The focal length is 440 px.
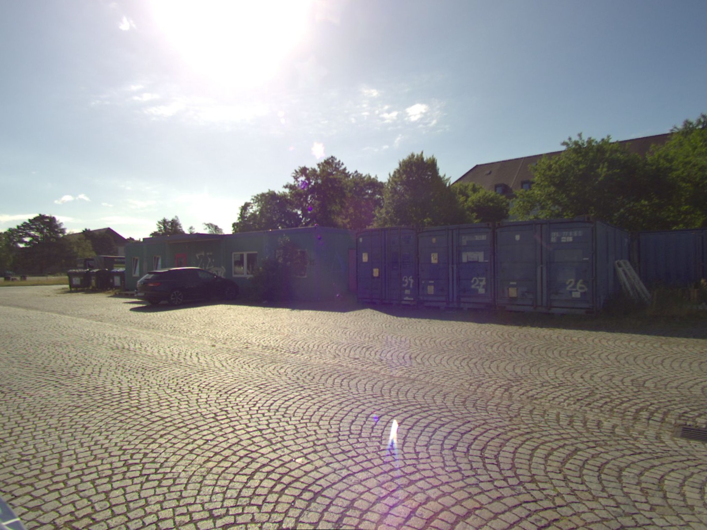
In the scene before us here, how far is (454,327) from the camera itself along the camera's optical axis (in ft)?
33.1

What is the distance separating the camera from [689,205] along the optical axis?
31088mm

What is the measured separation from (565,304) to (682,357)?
5183 millimetres

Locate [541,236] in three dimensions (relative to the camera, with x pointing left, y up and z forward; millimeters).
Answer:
(-5083, 758, 12348)

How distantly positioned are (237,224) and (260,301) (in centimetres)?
3438

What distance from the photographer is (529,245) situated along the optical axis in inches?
496

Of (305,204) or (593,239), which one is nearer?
(593,239)

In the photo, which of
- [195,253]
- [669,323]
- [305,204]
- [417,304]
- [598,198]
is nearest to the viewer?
[669,323]

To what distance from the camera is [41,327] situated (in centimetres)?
1078

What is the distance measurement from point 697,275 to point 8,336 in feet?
68.1

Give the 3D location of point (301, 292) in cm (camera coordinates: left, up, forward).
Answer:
(218, -111, 1825)

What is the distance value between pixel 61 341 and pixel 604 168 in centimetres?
2720

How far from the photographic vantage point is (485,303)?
522 inches

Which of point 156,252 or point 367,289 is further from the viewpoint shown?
point 156,252

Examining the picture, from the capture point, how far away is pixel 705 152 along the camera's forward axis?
2786 cm

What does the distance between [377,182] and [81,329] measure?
232 ft

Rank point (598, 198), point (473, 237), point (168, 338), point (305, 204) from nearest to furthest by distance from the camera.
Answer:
point (168, 338)
point (473, 237)
point (598, 198)
point (305, 204)

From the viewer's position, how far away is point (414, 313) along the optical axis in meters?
12.9

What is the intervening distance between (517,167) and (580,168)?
4995 centimetres

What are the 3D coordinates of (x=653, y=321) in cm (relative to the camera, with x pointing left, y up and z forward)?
(-705, -129, 1089)

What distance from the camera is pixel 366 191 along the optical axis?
3080 inches

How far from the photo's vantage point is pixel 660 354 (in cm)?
707

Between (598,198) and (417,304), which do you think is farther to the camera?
(598,198)
